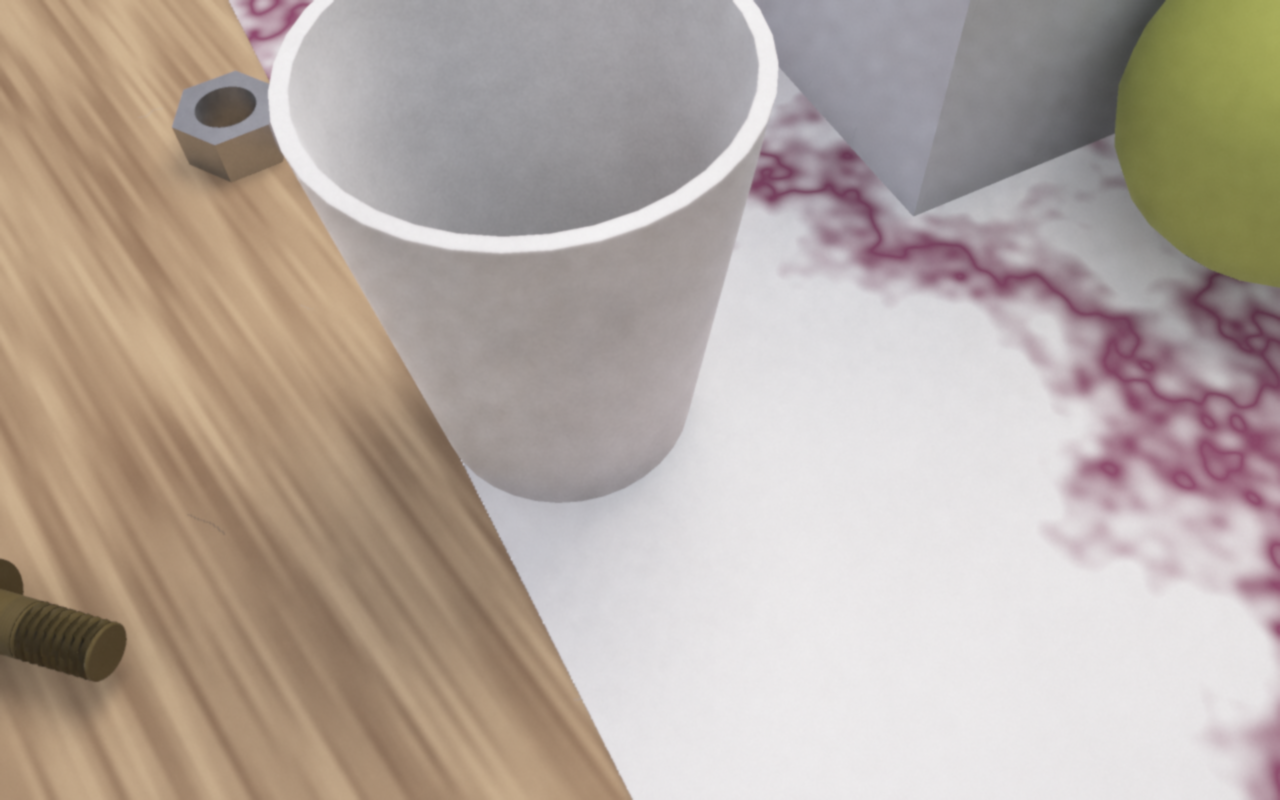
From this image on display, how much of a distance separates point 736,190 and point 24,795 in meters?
0.173

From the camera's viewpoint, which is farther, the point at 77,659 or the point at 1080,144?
the point at 1080,144

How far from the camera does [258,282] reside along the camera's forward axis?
0.281 metres

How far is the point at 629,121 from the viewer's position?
8.98 inches

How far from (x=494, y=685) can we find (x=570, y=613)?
0.021 metres

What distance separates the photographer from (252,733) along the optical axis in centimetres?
21.6

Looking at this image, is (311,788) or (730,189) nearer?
(730,189)

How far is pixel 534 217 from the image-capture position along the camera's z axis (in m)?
0.251

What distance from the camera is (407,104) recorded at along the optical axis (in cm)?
21.6

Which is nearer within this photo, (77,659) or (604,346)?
(604,346)

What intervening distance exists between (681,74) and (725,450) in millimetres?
83

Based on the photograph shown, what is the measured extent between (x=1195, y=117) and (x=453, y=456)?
175mm

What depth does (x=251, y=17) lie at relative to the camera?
13.39 inches

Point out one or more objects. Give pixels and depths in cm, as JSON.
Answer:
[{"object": "cup", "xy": [529, 153], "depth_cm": 23.8}]

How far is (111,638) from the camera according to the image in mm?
214

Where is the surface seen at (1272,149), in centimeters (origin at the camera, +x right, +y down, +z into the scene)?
(12.8, -5.1, 22.5)

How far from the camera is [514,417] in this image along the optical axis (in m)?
0.206

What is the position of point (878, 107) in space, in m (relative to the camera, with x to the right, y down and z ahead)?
(0.061, -0.074, 0.283)
